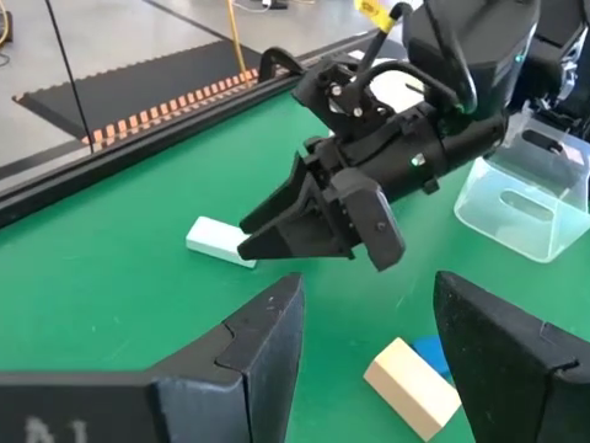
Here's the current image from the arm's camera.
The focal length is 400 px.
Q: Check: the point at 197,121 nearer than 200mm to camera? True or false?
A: False.
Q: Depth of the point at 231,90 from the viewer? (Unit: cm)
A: 241.5cm.
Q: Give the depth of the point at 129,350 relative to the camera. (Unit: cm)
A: 28.1cm.
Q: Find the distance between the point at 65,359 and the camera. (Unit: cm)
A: 26.9cm.
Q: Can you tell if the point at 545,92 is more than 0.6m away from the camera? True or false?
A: False.
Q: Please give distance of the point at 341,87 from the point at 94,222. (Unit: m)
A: 0.244m.
